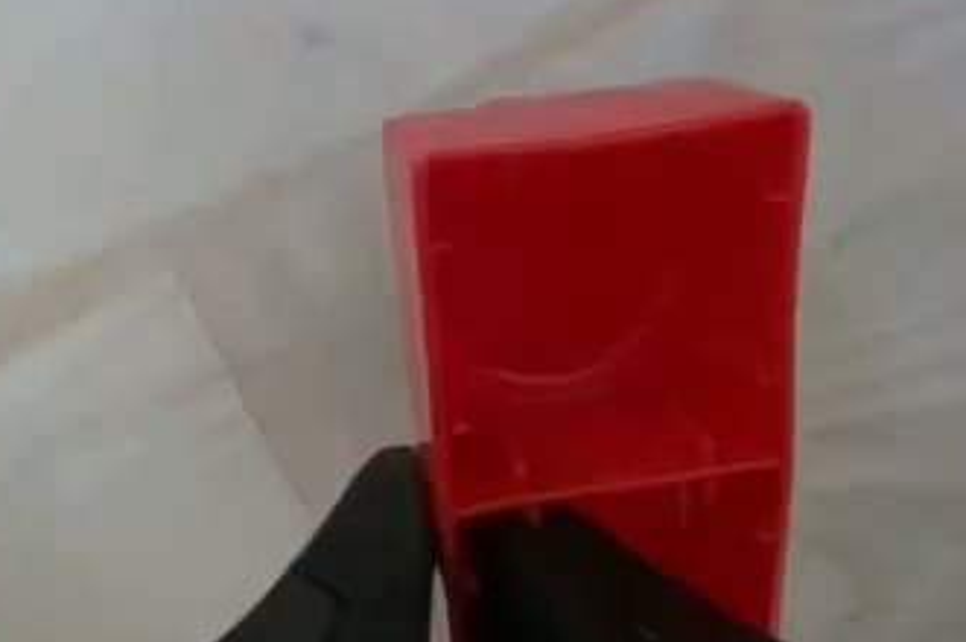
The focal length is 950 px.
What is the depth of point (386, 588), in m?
0.07
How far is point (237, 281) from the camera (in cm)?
13.2
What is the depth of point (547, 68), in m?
0.12
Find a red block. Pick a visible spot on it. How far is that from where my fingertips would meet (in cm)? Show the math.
Where the fingertips would meet: pixel (431, 481), depth ≈ 11.0 cm
Red block: pixel (590, 208), depth ≈ 8.0 cm
Forward = object depth - fingertip depth = 8.0 - 11.0 = -3.0 cm
Right of the fingertips ≈ 1.1 cm
Down from the fingertips ≈ -2.8 cm
Distance = √(forward² + right² + down²) = √((-3.0)² + 1.1² + (-2.8)²) = 4.2 cm
